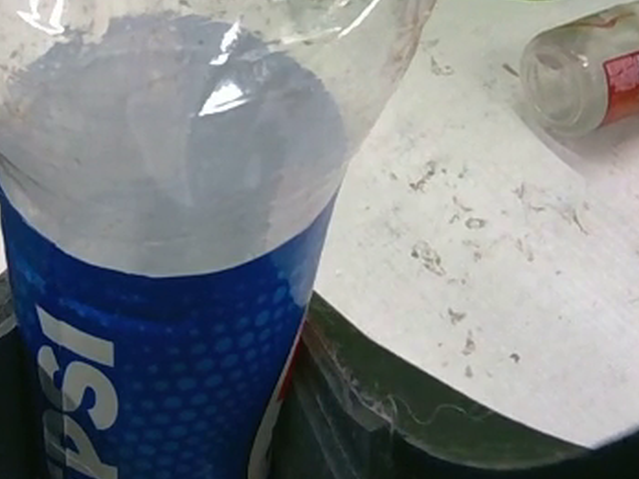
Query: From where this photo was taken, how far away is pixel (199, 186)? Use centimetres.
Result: Roughly 8.1 cm.
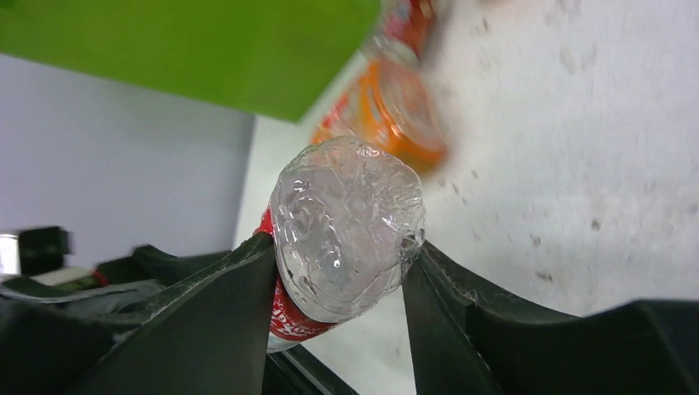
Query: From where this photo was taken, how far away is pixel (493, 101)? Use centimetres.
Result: Roughly 28.3 cm.
